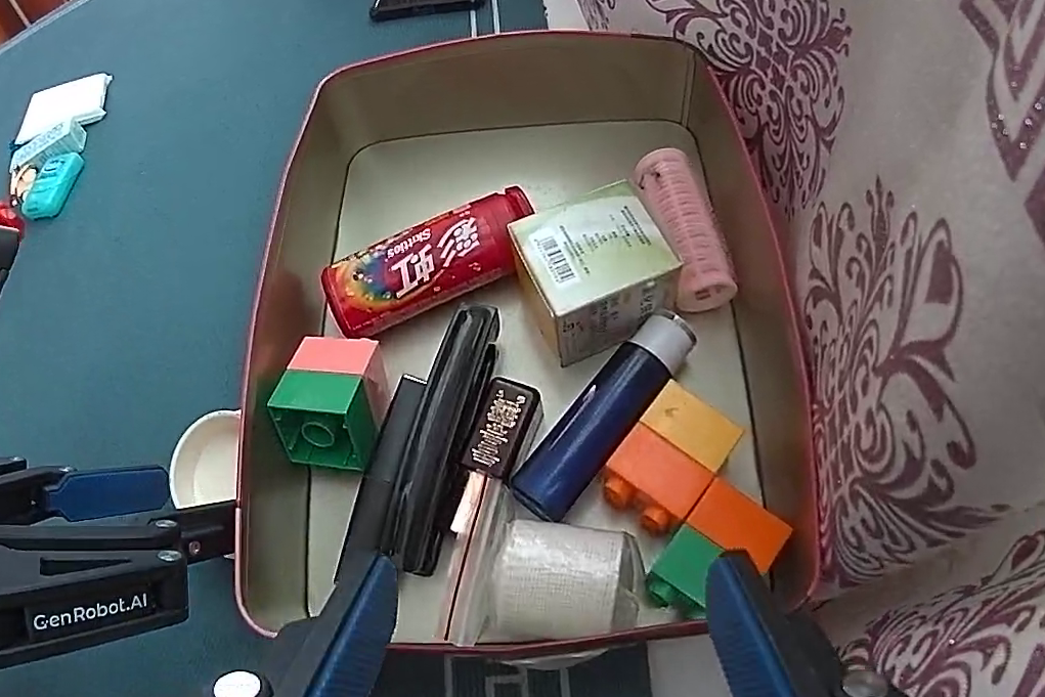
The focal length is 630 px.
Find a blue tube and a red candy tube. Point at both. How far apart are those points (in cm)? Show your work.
Blue tube: at (599, 421), depth ≈ 21.2 cm
Red candy tube: at (456, 250), depth ≈ 23.7 cm
Difference in the image plane ≈ 8.4 cm
Depth difference = 23.7 - 21.2 = 2.5 cm
Distance = √(difference in the image plane² + depth difference²) = √(8.4² + 2.5²) = 8.8 cm
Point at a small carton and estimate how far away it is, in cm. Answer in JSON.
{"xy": [593, 259], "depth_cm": 21.3}
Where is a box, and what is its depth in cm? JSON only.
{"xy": [410, 135], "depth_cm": 29.4}
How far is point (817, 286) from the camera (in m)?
0.18
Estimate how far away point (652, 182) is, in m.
0.25
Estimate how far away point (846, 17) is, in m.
0.15
